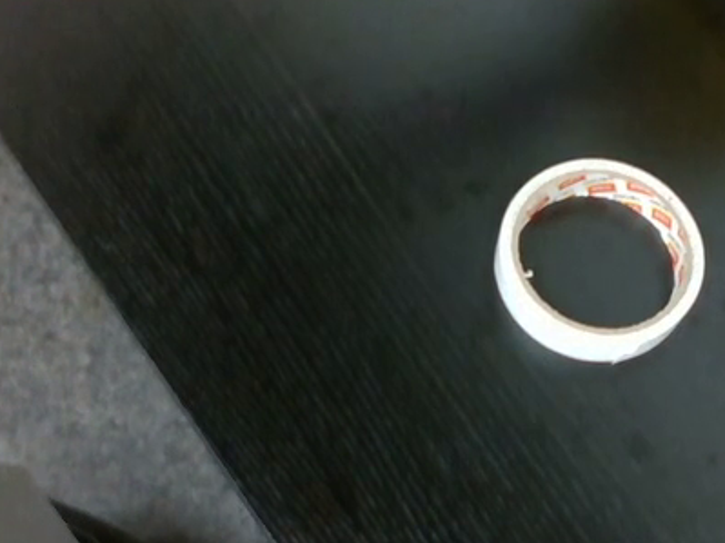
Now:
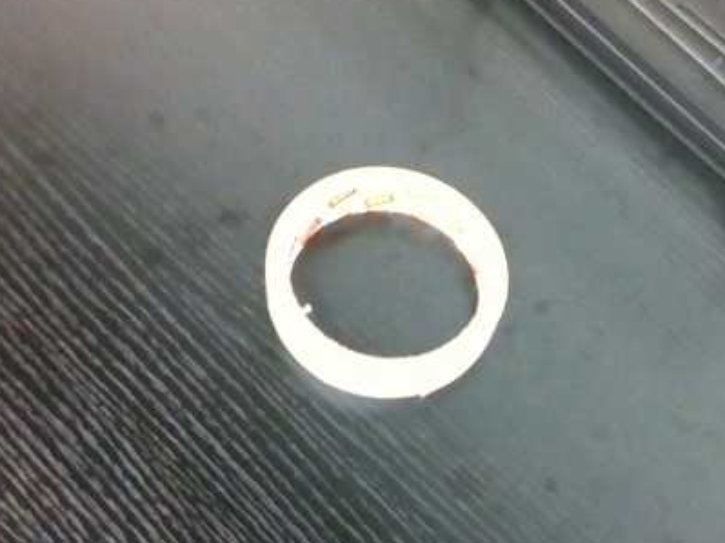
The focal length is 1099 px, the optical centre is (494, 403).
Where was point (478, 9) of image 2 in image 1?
[710, 27]
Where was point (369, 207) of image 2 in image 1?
[591, 193]
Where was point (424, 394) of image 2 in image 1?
[614, 363]
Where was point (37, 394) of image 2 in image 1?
[302, 313]
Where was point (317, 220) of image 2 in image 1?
[546, 198]
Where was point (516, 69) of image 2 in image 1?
out of view
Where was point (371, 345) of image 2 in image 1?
[577, 314]
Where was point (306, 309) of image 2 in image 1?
[527, 274]
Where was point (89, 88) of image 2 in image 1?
[374, 60]
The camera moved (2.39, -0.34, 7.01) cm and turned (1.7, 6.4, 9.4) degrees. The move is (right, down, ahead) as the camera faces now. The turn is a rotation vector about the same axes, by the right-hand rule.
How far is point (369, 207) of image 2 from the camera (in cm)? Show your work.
In image 1: (591, 193)
Lens distortion: small
With the camera's turn undone = (591, 193) rotated by (-1.7, -6.4, -9.4) degrees = (436, 224)
Disparity in x = 436 - 369 = 67 px
Pixels from centre = 436 - 494 = -58 px
Depth = (focal length · move right - pixels from centre · move ahead) / disparity = (1099 · 2.39 - (-58) · 7.01) / 67 = (2626.61 - (-406.58)) / 67 = 3033.19 / 67 = 45.3 cm
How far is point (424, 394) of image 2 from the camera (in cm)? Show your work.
In image 1: (614, 363)
Lens distortion: small
With the camera's turn undone = (614, 363) rotated by (-1.7, -6.4, -9.4) degrees = (486, 387)
Disparity in x = 486 - 424 = 62 px
Pixels from centre = 486 - 494 = -8 px
Depth = (focal length · move right - pixels from centre · move ahead) / disparity = (1099 · 2.39 - (-8) · 7.01) / 62 = (2626.61 - (-56.08)) / 62 = 2682.69 / 62 = 43.3 cm
